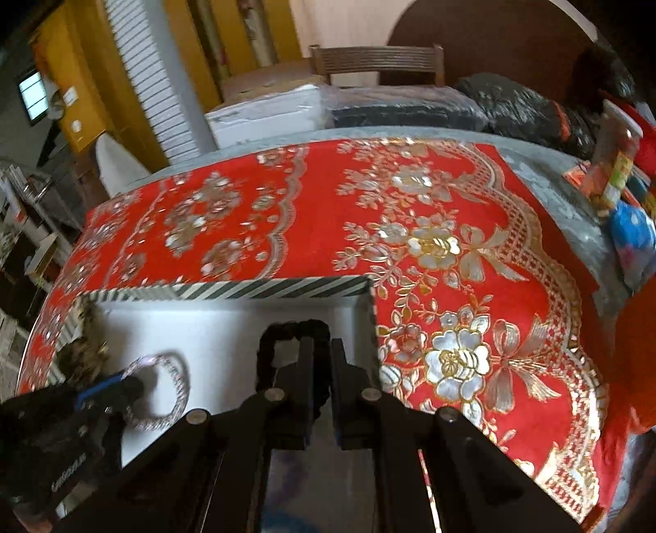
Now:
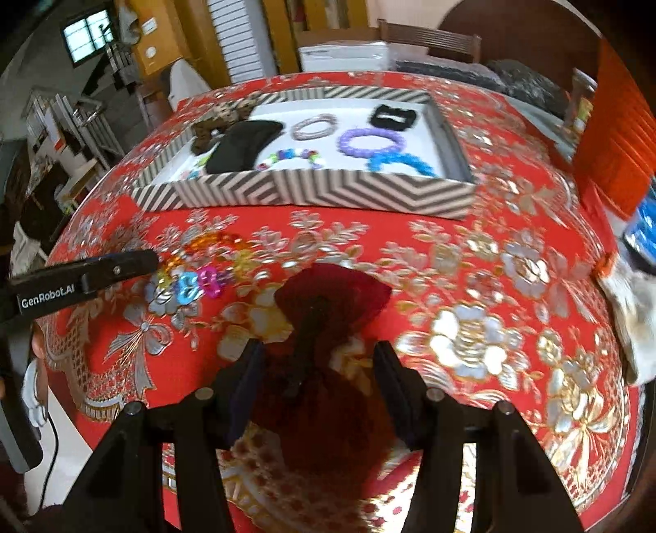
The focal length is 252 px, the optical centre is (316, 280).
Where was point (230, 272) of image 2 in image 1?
out of view
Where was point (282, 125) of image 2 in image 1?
hidden
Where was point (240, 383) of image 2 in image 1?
on the gripper
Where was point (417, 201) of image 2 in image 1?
out of view
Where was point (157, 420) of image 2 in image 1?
on the gripper
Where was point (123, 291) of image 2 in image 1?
out of view
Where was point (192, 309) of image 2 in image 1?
out of view
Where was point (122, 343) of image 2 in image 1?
out of view
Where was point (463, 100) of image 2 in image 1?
[439, 195]
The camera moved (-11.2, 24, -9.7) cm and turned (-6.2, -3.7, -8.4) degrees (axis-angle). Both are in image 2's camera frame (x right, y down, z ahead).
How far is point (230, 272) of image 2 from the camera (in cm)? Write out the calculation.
Match in image 1: out of view, so can't triangulate
Depth ≈ 17.1 cm
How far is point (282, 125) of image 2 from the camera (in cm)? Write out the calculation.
Match in image 1: hidden, so can't triangulate
Depth ≈ 25.7 cm
